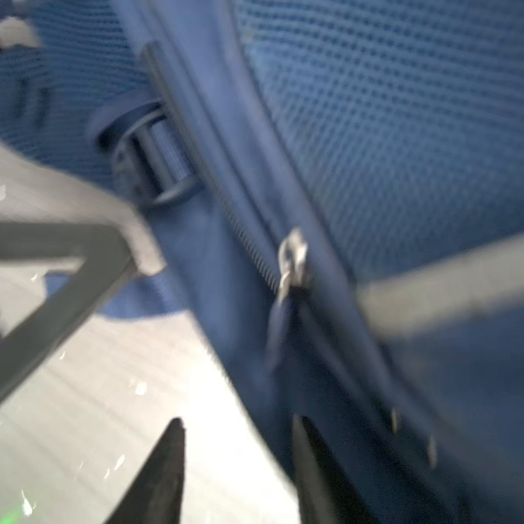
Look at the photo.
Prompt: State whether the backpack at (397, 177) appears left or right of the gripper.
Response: Right.

